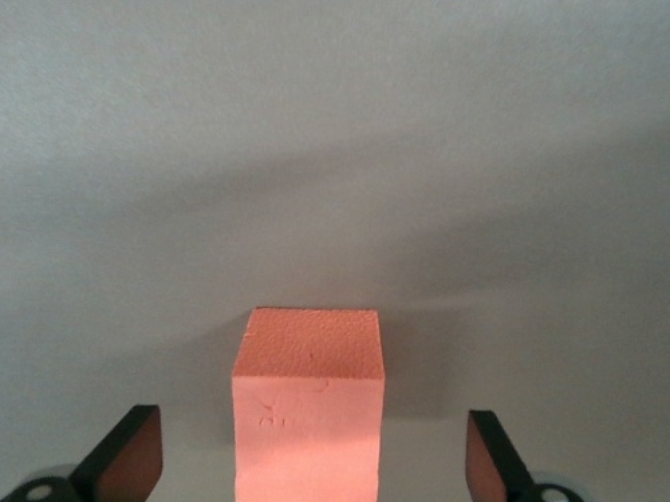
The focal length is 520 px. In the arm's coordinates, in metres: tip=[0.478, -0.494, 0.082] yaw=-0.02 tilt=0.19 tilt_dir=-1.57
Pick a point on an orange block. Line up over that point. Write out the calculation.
Orange block: at (310, 403)
Where the gripper would land: (318, 392)
Error right in the image ≈ -0.003 m
Error up in the image ≈ -0.004 m
Image right, in the arm's axes = (cos(yaw), sin(yaw)) = (cos(-0.02), sin(-0.02)) = (1.000, -0.020)
Image up, in the arm's axes = (-sin(yaw), cos(yaw)) = (0.020, 1.000)
Move = error right × image right + error up × image up = -0.003 × (1.000, -0.020) + (-0.004) × (0.020, 1.000) = (-0.003, -0.004) m
Goal = tip + move = (0.478, -0.494) + (-0.003, -0.004) = (0.475, -0.498) m
Distance to move = √((-0.003)² + (-0.004)²) = 0.005 m
Lined up already (within 0.02 m)? 0.005 < 0.02, so yes
